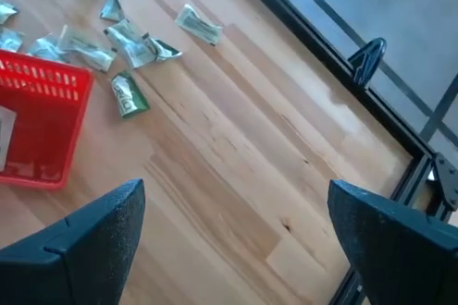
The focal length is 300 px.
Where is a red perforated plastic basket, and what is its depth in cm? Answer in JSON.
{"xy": [37, 87], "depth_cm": 29.6}
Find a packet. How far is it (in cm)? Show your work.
Pixel: (208, 31)
Opposite edges: (180, 13), (220, 39)
Apparent span = sqrt((220 - 180)^2 + (39 - 13)^2) = 48 px
Physical span: about 6.2 cm
Depth = focal length * physical span / apparent span = 300 * 6.2 / 48 = 38.8 cm
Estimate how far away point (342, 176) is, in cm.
39.3
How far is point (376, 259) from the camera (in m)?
0.08
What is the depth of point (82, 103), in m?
0.27
